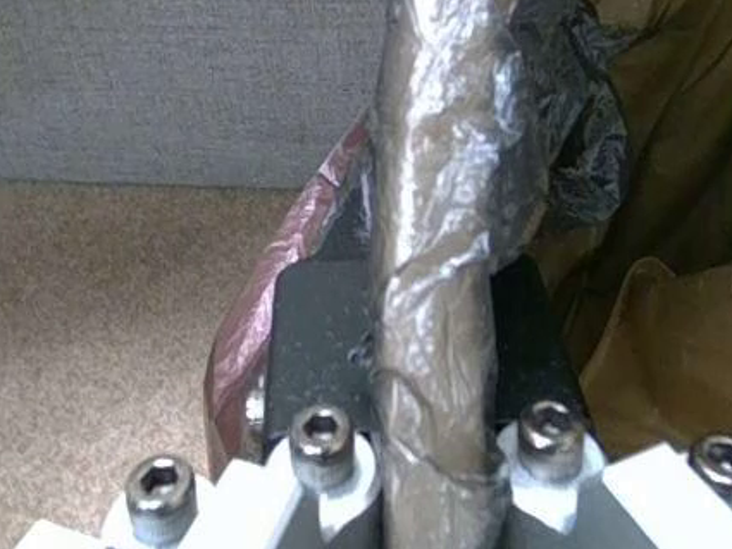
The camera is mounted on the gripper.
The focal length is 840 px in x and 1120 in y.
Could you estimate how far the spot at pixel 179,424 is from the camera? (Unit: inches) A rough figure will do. Roughly 21 in from the viewpoint.
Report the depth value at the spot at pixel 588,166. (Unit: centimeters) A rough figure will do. It's roughly 17 cm from the lens.
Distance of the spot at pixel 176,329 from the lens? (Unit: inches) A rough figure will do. It's roughly 22 in from the lens.
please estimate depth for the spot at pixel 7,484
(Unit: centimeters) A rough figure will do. That's 52 cm.
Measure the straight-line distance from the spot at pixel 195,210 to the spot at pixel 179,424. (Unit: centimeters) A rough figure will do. The distance is about 13 cm.
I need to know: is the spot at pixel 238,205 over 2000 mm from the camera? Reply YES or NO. NO.
